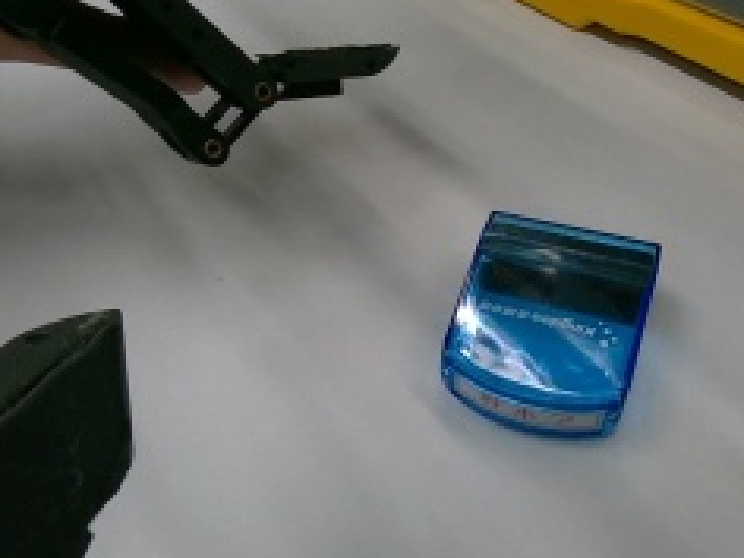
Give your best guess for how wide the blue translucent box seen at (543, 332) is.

46 mm

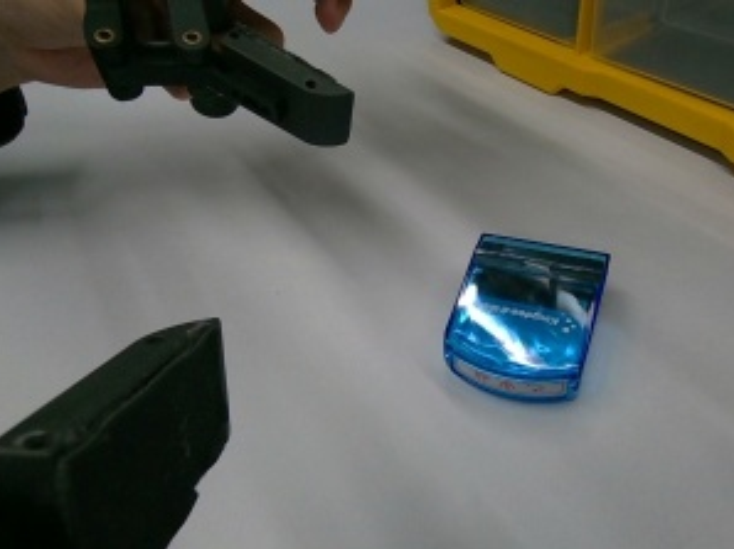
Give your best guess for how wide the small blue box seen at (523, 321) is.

47 mm

